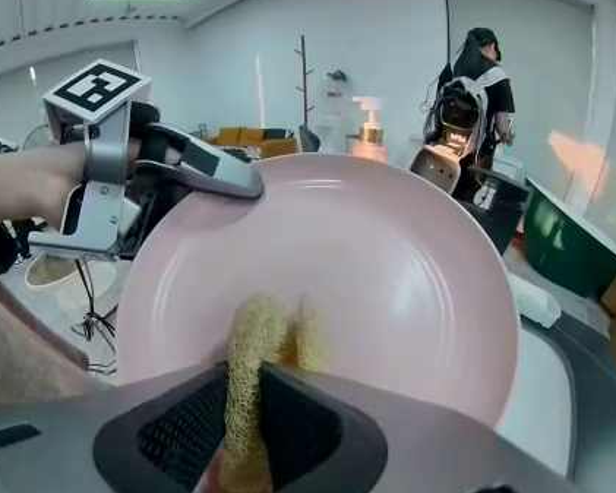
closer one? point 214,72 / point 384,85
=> point 384,85
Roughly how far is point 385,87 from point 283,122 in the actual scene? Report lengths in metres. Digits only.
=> 1.45
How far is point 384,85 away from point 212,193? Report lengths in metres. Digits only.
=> 2.82
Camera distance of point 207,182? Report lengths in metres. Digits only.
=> 0.15
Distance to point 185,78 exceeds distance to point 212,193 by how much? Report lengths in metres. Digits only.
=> 2.93
